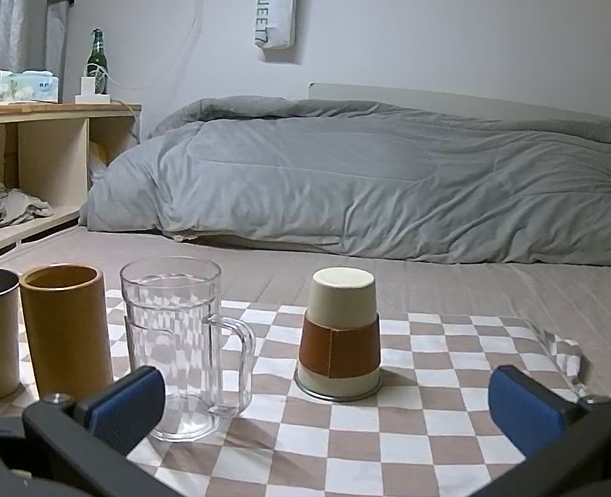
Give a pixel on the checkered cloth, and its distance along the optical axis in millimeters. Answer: (388, 453), 350 mm
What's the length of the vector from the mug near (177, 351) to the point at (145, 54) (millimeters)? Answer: Approx. 1433 mm.
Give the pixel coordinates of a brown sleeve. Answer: (339, 334)
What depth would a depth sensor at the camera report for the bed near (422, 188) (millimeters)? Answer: Approx. 1180 mm.
